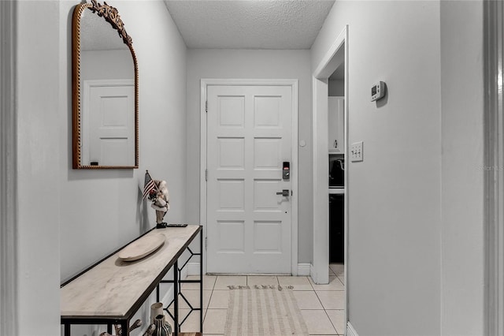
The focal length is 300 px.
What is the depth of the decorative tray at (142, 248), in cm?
142.4
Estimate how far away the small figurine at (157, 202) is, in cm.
192.3
